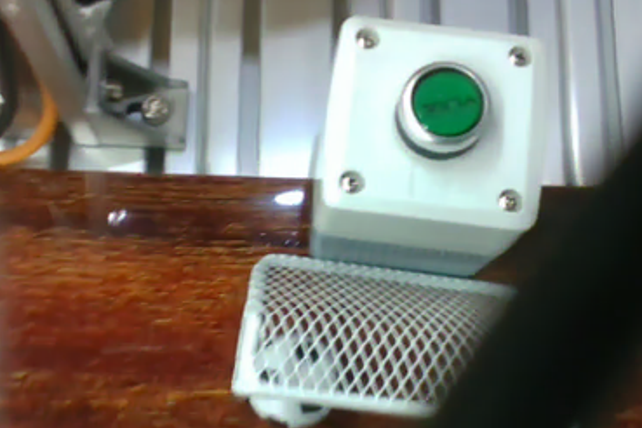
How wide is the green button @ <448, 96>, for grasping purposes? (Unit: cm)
approximately 2.3 centimeters
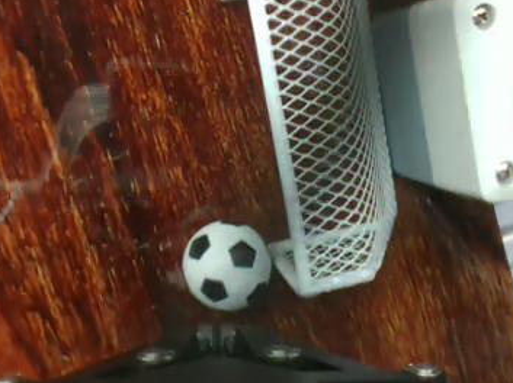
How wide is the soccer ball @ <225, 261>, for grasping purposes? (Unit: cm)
approximately 3.4 centimeters
